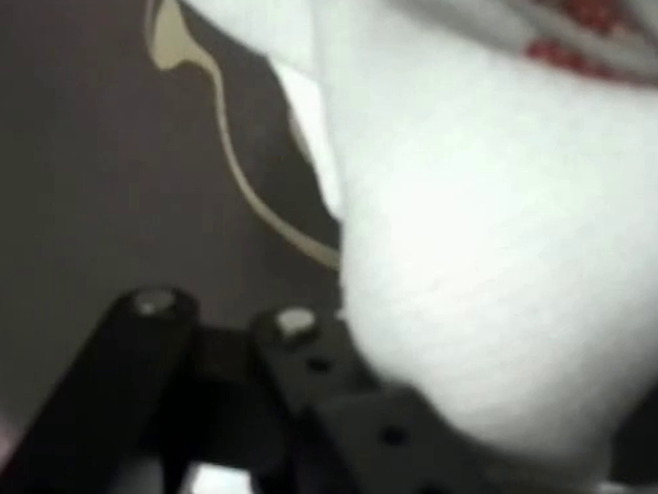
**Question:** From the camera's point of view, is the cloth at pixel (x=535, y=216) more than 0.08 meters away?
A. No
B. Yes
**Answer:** B

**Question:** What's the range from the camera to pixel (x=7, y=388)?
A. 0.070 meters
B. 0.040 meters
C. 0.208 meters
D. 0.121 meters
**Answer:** C

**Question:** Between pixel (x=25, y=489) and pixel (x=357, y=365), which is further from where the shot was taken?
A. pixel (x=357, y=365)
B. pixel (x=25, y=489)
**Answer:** A

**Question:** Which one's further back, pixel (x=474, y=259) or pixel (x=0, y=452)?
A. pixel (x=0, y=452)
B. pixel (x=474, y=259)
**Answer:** A

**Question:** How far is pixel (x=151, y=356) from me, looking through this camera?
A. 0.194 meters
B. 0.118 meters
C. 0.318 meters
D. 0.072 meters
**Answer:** B

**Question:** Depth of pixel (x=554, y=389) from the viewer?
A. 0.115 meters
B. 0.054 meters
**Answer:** A

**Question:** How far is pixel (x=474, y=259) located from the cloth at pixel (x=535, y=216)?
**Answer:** 0.009 meters.

